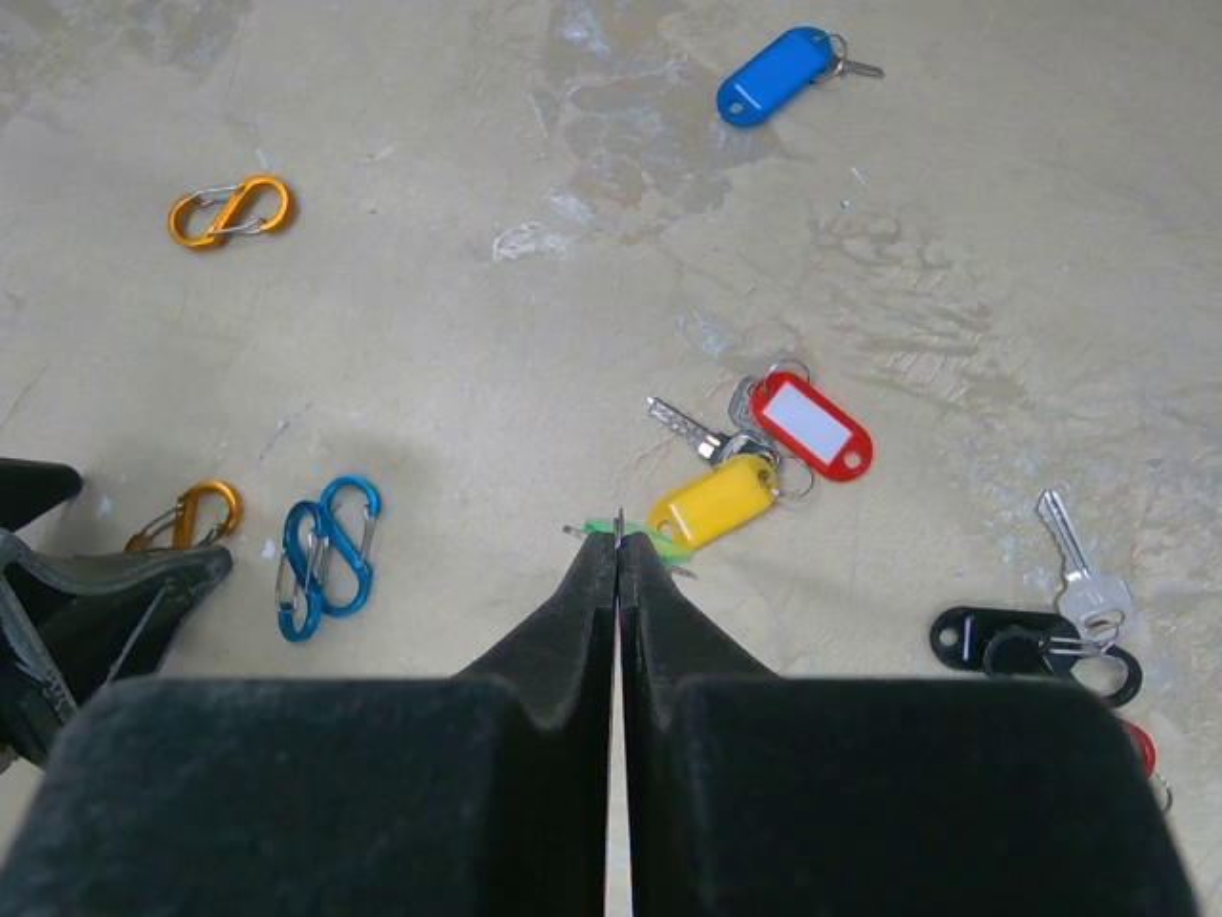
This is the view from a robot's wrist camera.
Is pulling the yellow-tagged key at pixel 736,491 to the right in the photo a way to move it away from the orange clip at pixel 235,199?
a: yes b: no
a
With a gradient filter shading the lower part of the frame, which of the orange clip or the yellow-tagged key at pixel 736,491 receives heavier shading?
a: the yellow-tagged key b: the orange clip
a
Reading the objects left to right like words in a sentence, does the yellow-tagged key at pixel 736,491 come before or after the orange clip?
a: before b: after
b
